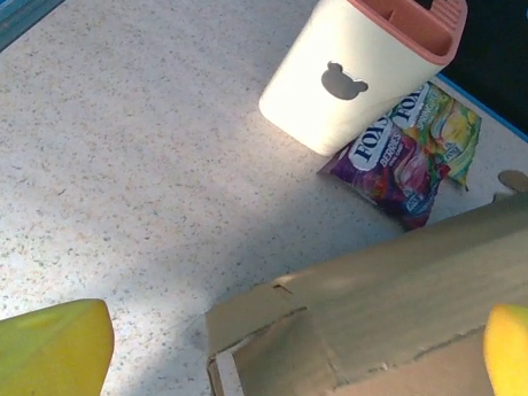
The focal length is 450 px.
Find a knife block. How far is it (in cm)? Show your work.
Pixel: (369, 46)
Edges: (311, 16), (416, 87)
Apparent size = sqrt((416 - 311)^2 + (87 - 16)^2) = 127 px
Actual size: about 11.8 cm
Depth = focal length * actual size / apparent size = 450 * 11.8 / 127 = 41.8 cm
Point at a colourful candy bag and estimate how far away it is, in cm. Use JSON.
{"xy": [431, 117], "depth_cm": 62.8}
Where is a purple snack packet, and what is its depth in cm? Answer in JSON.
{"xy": [385, 164], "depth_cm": 53.8}
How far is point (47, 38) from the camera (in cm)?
46.2
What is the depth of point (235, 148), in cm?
50.3
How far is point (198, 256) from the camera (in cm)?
43.1
